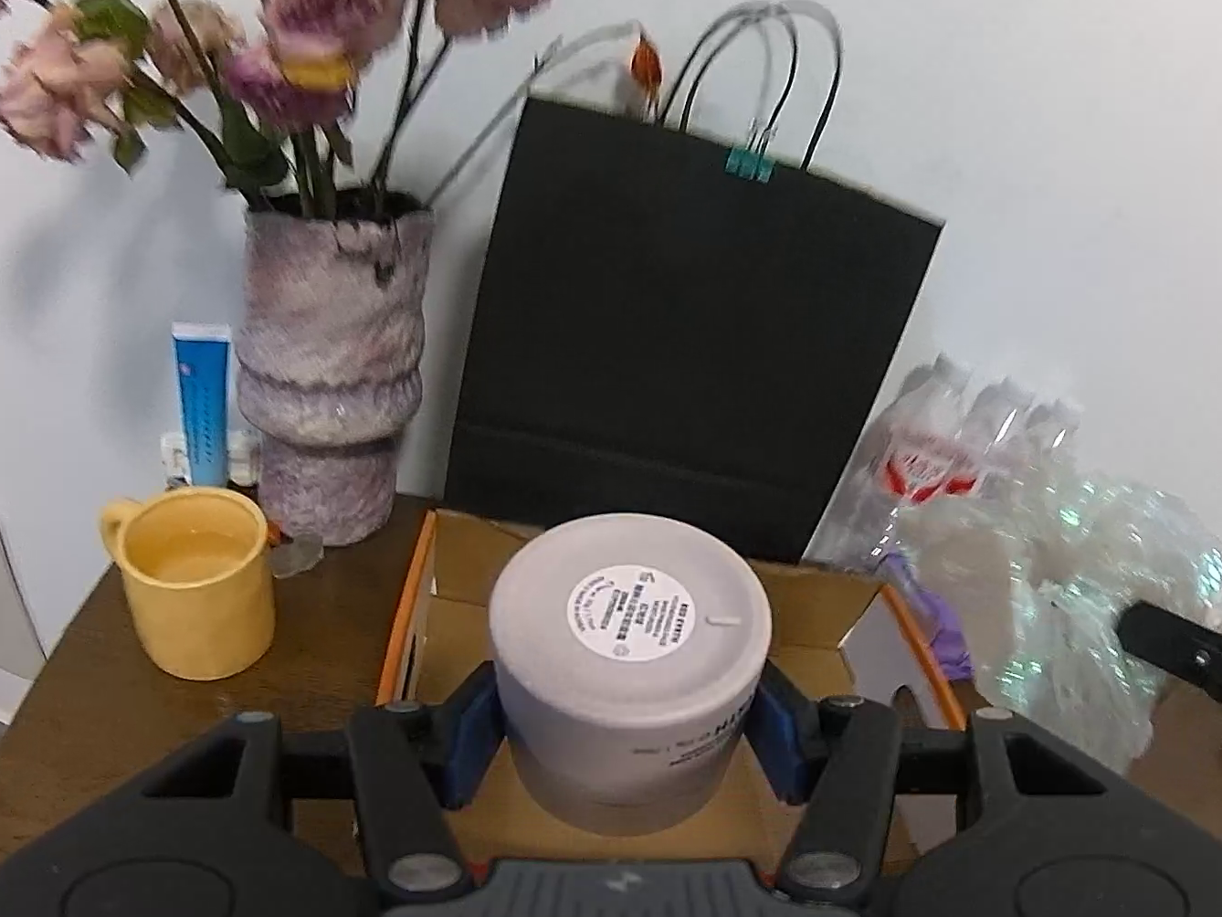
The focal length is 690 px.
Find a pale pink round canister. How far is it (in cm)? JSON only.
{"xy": [629, 669], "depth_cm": 11.2}
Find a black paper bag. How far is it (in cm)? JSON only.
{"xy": [689, 350], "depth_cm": 39.4}
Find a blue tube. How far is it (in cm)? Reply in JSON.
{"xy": [200, 405], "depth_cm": 41.5}
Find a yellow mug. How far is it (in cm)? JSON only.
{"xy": [195, 596], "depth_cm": 30.9}
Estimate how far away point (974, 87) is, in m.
0.40
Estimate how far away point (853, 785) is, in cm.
7.8
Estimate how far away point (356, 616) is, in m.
0.42
